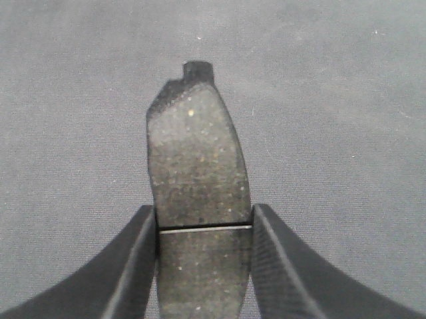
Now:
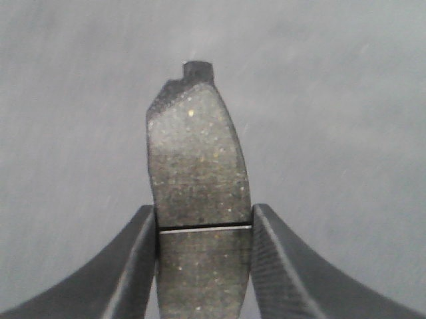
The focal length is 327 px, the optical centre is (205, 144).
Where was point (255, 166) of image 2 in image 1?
[262, 150]
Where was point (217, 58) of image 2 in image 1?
[223, 41]
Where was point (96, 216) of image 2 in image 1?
[101, 198]
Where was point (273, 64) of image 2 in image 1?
[280, 48]
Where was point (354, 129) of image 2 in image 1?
[364, 112]
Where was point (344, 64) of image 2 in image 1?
[354, 47]
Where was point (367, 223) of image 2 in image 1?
[375, 207]
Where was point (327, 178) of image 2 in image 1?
[335, 162]
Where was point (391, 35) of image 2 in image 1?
[402, 17]
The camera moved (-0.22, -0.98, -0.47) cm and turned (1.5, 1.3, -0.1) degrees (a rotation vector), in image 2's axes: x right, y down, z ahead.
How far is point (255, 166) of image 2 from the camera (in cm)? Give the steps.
Same point in image 1: (262, 150)
Lens distortion: small
Without the rotation = (262, 150) rotated by (-1.5, -1.3, 0.1) degrees = (254, 159)
Disparity in y = 159 - 166 = -7 px, too small to triangulate
Depth by eye ~ 40.6 cm
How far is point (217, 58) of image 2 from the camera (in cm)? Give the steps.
Same point in image 1: (223, 41)
Lens distortion: small
Without the rotation = (223, 41) rotated by (-1.5, -1.3, 0.1) degrees = (216, 50)
Disparity in y = 50 - 58 = -8 px, too small to triangulate
Depth by eye ~ 52.0 cm
